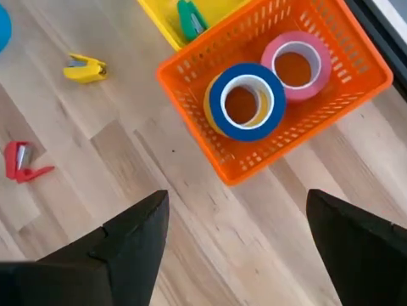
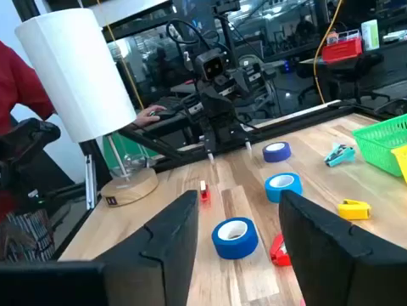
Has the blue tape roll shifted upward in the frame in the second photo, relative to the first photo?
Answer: no
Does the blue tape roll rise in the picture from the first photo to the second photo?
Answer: no
